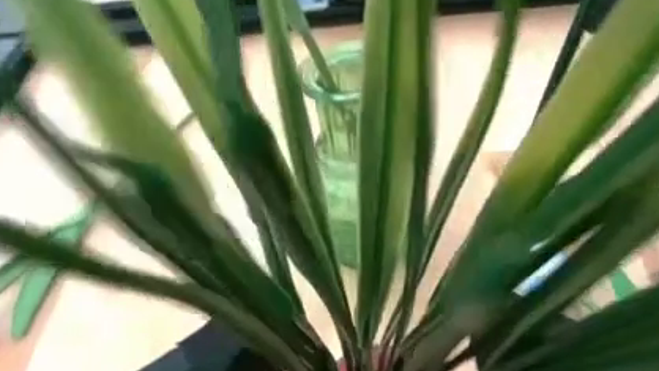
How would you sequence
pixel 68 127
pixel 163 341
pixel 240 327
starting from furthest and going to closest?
1. pixel 68 127
2. pixel 163 341
3. pixel 240 327

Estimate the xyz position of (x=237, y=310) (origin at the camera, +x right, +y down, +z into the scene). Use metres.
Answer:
(-0.015, 0.020, 0.081)

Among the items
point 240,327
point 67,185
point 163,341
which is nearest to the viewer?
point 240,327

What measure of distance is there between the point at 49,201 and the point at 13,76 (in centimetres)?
21.2

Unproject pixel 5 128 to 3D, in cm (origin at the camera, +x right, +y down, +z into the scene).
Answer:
(-31.7, -5.5, 50.3)

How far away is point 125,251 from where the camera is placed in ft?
1.213

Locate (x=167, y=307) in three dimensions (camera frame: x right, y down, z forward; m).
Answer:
(-0.106, 0.080, 0.331)

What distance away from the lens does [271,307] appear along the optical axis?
84 mm

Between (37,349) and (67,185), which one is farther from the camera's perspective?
(67,185)

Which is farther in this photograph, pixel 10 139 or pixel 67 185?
pixel 10 139

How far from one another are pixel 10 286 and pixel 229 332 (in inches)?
13.79

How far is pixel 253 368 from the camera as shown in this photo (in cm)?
7.7

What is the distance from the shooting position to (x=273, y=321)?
0.278ft

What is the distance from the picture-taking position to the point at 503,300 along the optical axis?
0.078 meters

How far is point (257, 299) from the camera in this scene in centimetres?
8.3

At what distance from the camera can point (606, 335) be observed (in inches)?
2.76

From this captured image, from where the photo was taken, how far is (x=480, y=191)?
0.362 m

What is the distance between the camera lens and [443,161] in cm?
38.9

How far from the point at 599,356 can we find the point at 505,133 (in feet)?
1.154

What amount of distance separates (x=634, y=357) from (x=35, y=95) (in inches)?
23.44

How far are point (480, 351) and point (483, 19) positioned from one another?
49.2cm

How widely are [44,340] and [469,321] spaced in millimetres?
329

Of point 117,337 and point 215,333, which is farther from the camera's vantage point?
point 117,337
